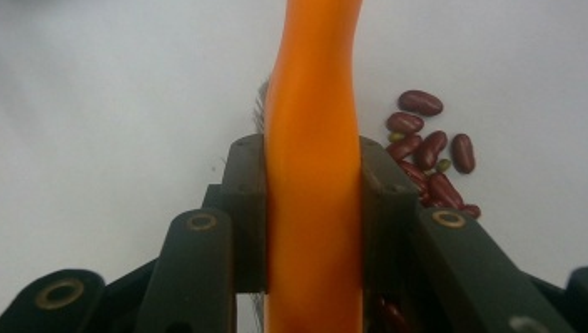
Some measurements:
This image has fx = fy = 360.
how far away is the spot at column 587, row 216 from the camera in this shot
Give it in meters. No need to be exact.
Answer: 0.14 meters
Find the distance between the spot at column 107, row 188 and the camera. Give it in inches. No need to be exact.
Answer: 7 inches
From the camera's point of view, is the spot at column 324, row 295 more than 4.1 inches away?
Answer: No
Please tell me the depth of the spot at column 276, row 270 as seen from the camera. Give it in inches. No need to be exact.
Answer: 3 inches
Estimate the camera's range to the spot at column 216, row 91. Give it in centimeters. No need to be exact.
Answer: 17 centimeters
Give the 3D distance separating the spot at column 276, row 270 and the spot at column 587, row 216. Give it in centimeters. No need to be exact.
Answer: 13 centimeters
